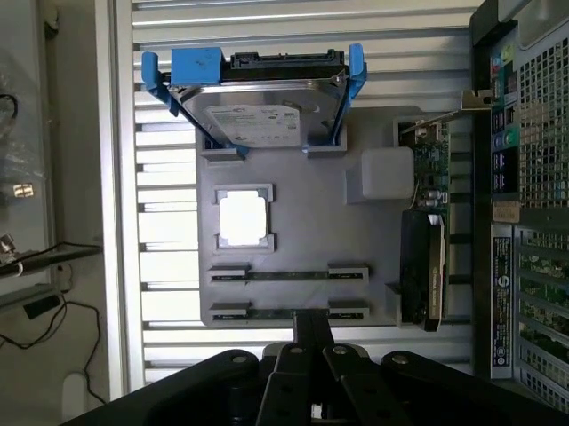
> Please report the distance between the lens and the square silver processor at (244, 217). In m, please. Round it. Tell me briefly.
It's roughly 0.32 metres from the lens.
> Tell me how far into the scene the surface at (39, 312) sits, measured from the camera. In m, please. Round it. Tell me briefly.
Around 1.25 metres.
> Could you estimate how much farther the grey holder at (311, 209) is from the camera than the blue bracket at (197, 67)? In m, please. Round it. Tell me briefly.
0.15 metres.
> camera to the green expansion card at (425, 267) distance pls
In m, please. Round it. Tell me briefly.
Somewhere near 0.26 metres.
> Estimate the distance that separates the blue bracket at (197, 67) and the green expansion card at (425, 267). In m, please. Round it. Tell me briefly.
Estimated: 0.21 metres.
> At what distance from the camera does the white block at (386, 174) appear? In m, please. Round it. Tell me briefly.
That's 0.19 metres.
